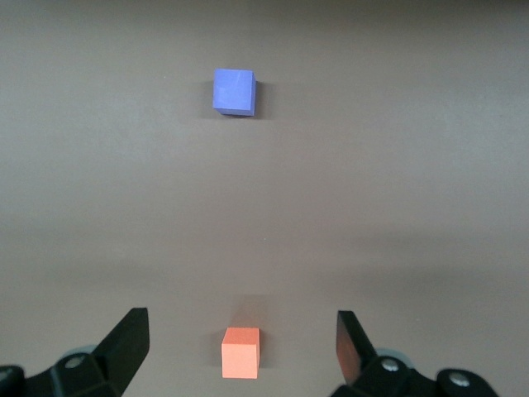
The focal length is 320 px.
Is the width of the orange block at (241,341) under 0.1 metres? Yes
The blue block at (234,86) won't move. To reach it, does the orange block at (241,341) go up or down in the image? Up
